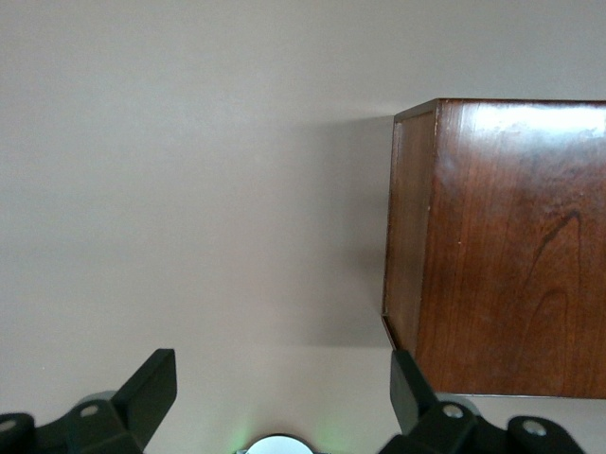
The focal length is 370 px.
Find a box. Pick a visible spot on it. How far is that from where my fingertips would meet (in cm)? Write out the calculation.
Where the fingertips would meet: pixel (282, 369), depth: about 16.4 cm
Box: pixel (501, 246), depth: about 40.3 cm
Ahead = object depth - fingertip depth = 40.3 - 16.4 = 23.9 cm
Right of the fingertips: about 22.6 cm
Down from the fingertips: about -4.5 cm
Distance = sqrt(ahead^2 + right^2 + down^2) = sqrt(23.9^2 + 22.6^2 + (-4.5)^2) = 33.2 cm
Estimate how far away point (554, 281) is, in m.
0.410
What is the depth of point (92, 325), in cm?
67.0
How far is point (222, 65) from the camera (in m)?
0.568
